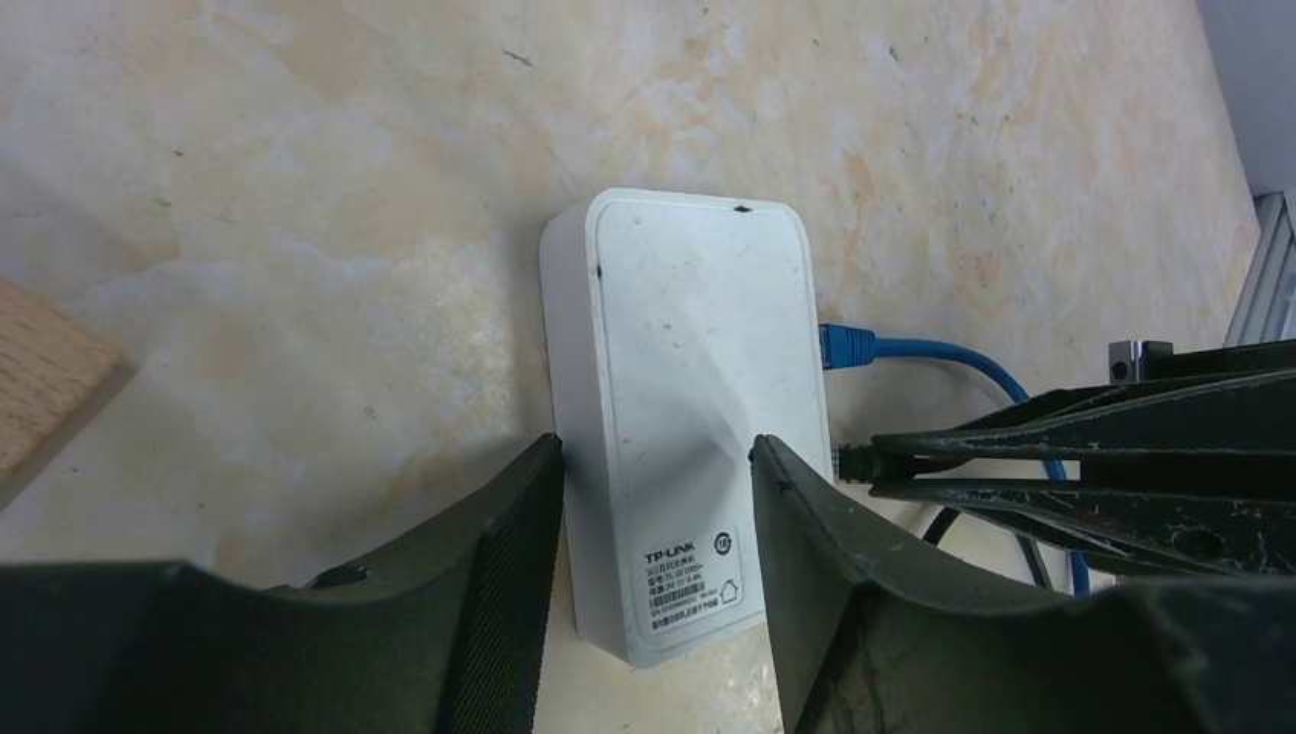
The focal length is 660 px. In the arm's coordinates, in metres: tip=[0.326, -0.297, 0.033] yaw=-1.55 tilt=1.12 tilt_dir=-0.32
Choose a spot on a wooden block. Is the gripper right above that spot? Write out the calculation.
Wooden block: at (60, 366)
Where the gripper would land: (658, 453)
Error right in the image ≈ -0.101 m
Error up in the image ≈ 0.009 m
Image right, in the arm's axes = (cos(yaw), sin(yaw)) = (cos(-1.55), sin(-1.55)) = (0.021, -1.000)
Image up, in the arm's axes = (-sin(yaw), cos(yaw)) = (1.000, 0.021)
Move = error right * image right + error up * image up = -0.101 * (0.021, -1.000) + 0.009 * (1.000, 0.021) = (0.007, 0.101) m
New position = tip + move = (0.326, -0.297) + (0.007, 0.101) = (0.333, -0.196) m
Distance to move = sqrt(0.007^2 + 0.101^2) = 0.101 m
Lined up (within 0.02 m)? 0.101 >= 0.02, so no
